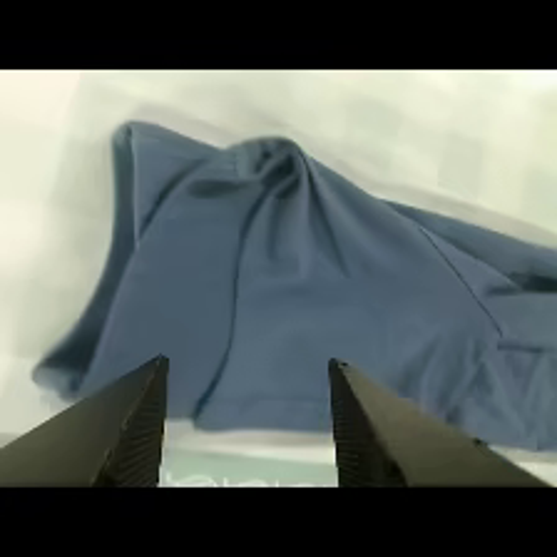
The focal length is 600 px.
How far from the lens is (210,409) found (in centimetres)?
33.7

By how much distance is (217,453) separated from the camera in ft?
1.118

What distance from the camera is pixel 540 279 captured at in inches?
17.24

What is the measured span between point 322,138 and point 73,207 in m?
0.151

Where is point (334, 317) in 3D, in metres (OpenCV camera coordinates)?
(0.046, 0.018, 0.369)

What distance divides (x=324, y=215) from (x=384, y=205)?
0.044 metres

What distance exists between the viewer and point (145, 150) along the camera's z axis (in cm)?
30.8

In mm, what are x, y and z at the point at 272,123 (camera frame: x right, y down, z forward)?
(7, -95, 344)

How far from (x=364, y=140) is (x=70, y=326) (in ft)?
0.676

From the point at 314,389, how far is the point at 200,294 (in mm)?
95

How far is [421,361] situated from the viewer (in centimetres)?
39.8

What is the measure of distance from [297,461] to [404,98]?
237 millimetres

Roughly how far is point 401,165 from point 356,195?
1.62 inches

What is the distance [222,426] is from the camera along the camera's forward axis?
341 mm

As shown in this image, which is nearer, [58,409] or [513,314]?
[58,409]

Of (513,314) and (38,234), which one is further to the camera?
(513,314)

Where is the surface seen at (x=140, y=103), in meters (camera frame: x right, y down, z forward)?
(-0.062, -0.097, 0.313)

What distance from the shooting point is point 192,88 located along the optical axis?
0.323m

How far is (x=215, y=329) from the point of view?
334 mm

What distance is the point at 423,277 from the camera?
1.296 ft
